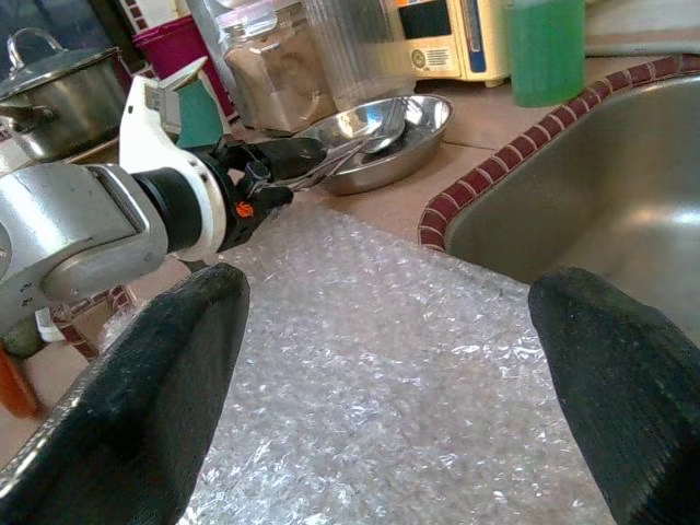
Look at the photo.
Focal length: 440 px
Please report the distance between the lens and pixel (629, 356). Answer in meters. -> About 0.066 meters from the camera.
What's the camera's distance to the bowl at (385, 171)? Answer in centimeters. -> 33.7 centimeters or so.
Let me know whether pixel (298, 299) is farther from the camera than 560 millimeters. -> No
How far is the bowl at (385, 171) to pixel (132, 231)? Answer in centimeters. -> That's roughly 19.2 centimeters.
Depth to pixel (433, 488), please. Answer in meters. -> That's 0.132 meters.
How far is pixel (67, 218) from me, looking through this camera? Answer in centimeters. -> Roughly 18.3 centimeters.
